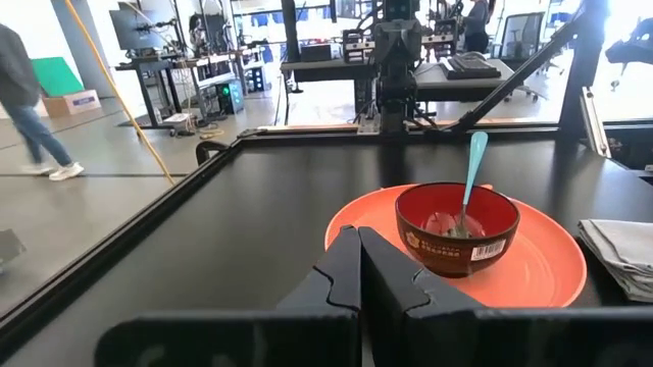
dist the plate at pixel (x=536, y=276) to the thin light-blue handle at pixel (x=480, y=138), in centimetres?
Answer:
15.6 cm.
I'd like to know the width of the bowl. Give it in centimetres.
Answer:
10.4 cm.
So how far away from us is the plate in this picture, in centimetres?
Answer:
31.6 cm.
